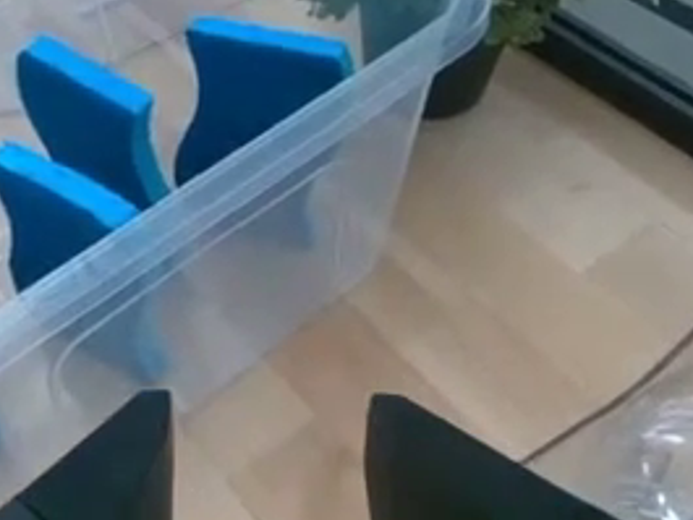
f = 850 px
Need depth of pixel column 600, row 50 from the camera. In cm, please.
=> 48.6 centimetres
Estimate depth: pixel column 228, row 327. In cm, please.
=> 32.4 centimetres
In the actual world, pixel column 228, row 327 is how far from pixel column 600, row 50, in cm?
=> 27.5 centimetres
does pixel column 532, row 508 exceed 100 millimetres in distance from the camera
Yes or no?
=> no
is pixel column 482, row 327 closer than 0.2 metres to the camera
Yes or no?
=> no
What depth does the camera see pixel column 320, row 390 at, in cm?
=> 36.4 centimetres
